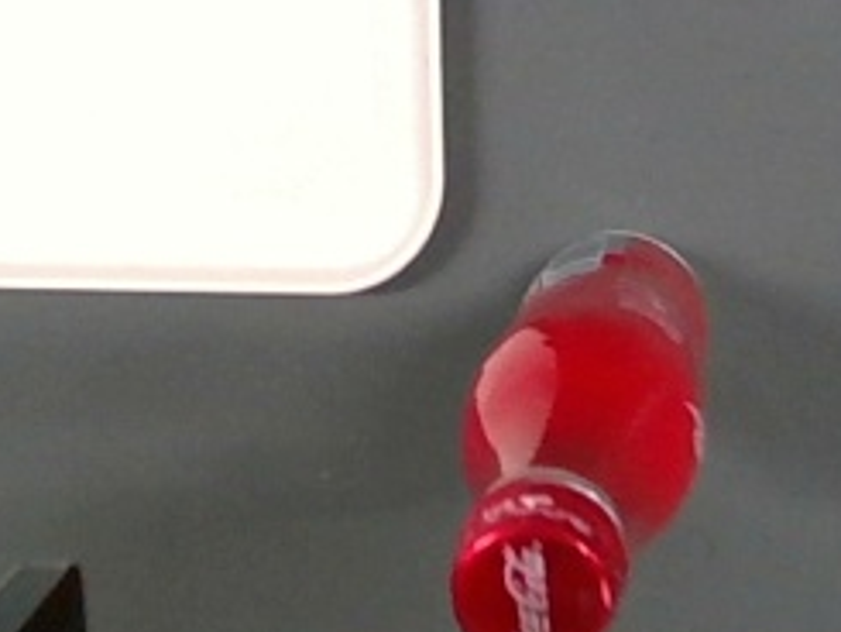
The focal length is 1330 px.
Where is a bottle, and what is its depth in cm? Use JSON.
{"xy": [585, 427], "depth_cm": 25.4}
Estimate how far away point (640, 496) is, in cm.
25.2
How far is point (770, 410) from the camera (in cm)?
38.9
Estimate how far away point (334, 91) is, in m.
0.392
